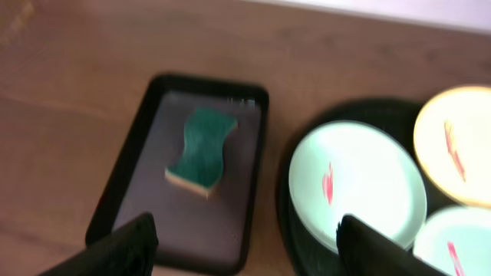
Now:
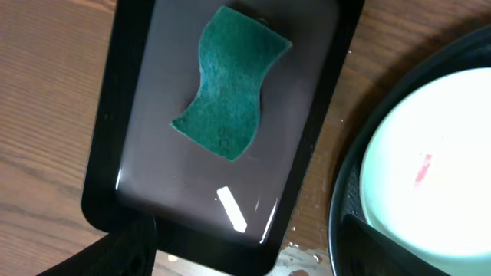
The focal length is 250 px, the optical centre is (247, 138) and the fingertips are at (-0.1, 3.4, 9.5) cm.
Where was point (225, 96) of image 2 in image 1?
[201, 151]
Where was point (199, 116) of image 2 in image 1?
[185, 164]
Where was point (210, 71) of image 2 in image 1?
[191, 139]
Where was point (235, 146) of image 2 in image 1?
[210, 179]
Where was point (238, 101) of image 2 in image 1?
[209, 153]
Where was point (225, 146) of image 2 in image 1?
[203, 179]
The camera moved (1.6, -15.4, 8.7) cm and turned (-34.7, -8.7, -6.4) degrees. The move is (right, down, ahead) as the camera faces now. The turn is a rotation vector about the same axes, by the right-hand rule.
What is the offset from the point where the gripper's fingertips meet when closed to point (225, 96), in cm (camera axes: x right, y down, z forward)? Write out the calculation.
In image 1: (201, 151)
Lens distortion: small
Without the rotation = (201, 151) rotated by (34.7, 8.7, 6.4) degrees = (244, -19)
Shift in y = -19 - 96 = -115 px
Pixels from centre = -19 - 138 = -157 px
Depth = (focal length * move down - pixels from centre * move ahead) / shift = (250 * (-15.4) - (-157) * 8.7) / (-115) = (-3850 - (-1365.9)) / (-115) = -2484.1 / (-115) = 21.6 cm
Right of the camera = (x - centre x) * depth / focal length = (225 - 247) * 21.6 / 250 = -1.9 cm
Down from the camera = (y - centre y) * depth / focal length = (96 - 138) * 21.6 / 250 = -3.6 cm
Offset = (right, down, depth) - fingertips = (-1.9, -3.6, 21.6) - (-0.1, 3.4, 9.5) = (-1.8, -7.0, 12.1) cm
Between the fingers? no
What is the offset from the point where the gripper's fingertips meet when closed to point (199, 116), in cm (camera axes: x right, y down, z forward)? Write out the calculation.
In image 1: (185, 164)
Lens distortion: small
Without the rotation = (185, 164) rotated by (34.7, 8.7, 6.4) degrees = (226, -4)
Shift in y = -4 - 116 = -120 px
Pixels from centre = -4 - 138 = -142 px
Depth = (focal length * move down - pixels from centre * move ahead) / shift = (250 * (-15.4) - (-142) * 8.7) / (-120) = (-3850 - (-1235.4)) / (-120) = -2614.6 / (-120) = 21.8 cm
Right of the camera = (x - centre x) * depth / focal length = (199 - 247) * 21.8 / 250 = -4.2 cm
Down from the camera = (y - centre y) * depth / focal length = (116 - 138) * 21.8 / 250 = -1.9 cm
Offset = (right, down, depth) - fingertips = (-4.2, -1.9, 21.8) - (-0.1, 3.4, 9.5) = (-4.1, -5.3, 12.3) cm
Between the fingers? no
